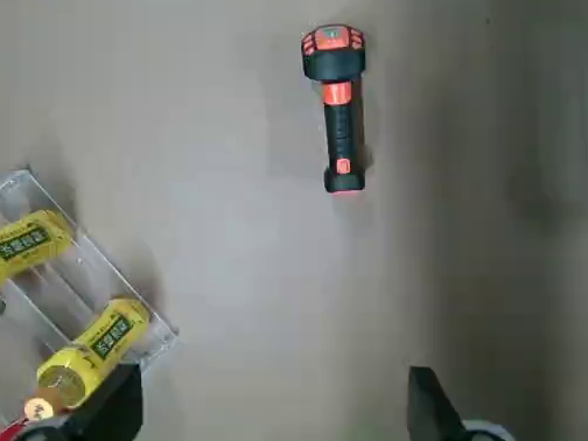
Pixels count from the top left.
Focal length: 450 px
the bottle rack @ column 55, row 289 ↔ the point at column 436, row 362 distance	54.6 centimetres
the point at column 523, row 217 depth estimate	58.6 centimetres
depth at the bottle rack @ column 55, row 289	63.3 centimetres
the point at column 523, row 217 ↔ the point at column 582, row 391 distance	28.1 centimetres
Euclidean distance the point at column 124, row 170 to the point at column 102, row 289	17.1 centimetres
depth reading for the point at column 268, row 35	55.4 centimetres
